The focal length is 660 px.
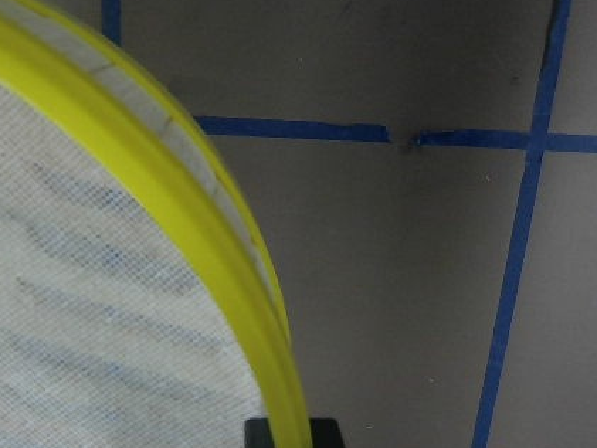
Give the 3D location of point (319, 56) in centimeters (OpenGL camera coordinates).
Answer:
(1.1, 9.0, -35.2)

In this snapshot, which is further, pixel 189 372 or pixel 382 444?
pixel 382 444

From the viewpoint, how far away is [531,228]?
15.48 inches

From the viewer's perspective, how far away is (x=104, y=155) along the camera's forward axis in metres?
0.111

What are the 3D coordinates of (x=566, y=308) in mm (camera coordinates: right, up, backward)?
(162, -51, -412)

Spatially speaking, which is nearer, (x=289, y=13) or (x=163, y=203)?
(x=163, y=203)

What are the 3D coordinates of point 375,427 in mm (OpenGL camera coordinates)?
(49, -131, -428)

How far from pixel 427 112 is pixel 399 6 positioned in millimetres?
59

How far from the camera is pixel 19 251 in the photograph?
153 millimetres

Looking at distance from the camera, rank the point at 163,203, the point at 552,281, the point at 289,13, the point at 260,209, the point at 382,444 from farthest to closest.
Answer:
the point at 382,444 > the point at 552,281 > the point at 260,209 > the point at 289,13 > the point at 163,203

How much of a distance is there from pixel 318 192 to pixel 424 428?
6.88 inches

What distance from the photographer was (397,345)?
411mm

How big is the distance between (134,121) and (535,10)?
29.8 cm

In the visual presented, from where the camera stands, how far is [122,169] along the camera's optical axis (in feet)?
0.369

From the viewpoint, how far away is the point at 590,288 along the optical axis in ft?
1.341

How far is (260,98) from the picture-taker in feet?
1.168

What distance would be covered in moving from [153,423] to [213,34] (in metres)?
0.233

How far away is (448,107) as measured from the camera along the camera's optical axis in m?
0.367

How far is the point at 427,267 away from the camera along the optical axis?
1.298 feet

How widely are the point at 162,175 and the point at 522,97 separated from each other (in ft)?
0.978

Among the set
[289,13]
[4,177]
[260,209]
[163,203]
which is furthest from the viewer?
[260,209]

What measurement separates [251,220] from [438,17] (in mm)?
242

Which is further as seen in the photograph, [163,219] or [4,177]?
[4,177]
